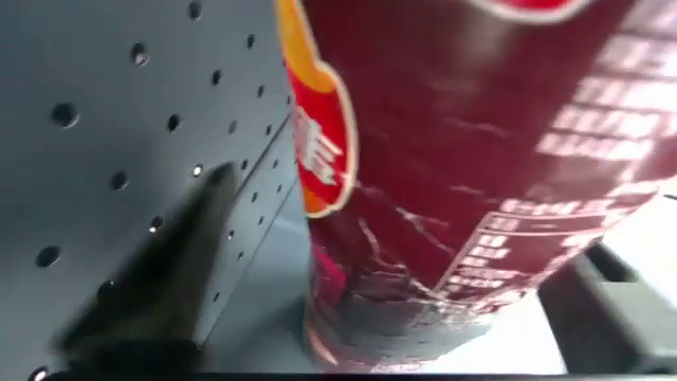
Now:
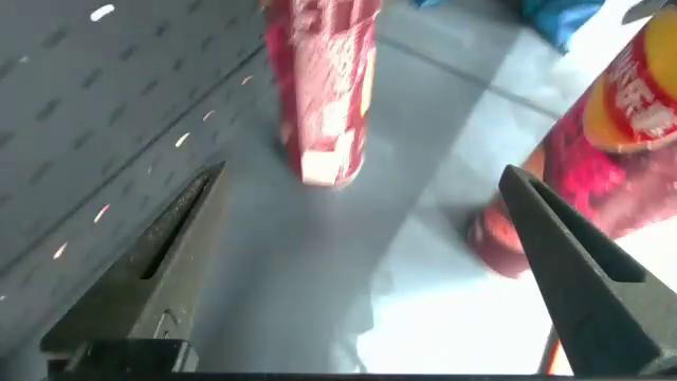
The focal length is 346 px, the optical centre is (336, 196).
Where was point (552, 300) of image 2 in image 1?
on the gripper
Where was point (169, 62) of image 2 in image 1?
[56, 288]
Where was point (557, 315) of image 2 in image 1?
on the gripper
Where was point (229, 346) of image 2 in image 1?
out of view
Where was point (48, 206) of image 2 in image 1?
out of view
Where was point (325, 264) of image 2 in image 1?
out of view
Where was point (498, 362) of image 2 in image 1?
out of view
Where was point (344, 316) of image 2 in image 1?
out of view
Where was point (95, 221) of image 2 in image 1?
out of view
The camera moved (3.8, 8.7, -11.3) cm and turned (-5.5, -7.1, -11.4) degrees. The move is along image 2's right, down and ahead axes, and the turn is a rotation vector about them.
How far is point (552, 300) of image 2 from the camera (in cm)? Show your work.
Same point in image 1: it moves with the camera, so can't triangulate
Depth by eye ≈ 9.1 cm
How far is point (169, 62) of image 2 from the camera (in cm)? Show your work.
Same point in image 1: (56, 288)
Lens distortion: small
Corrected for the turn = (56, 288) rotated by (5.5, 7.1, 11.4) degrees = (116, 200)
Shift in y = 200 - 62 = 138 px
Pixels from centre = 200 - 196 = 4 px
Depth = (focal length · move down - pixels from centre · move ahead) / shift = (346 · 8.7 - 4 · (-11.3)) / 138 = (3010.2 - (-45.2)) / 138 = 3055.4 / 138 = 22.1 cm
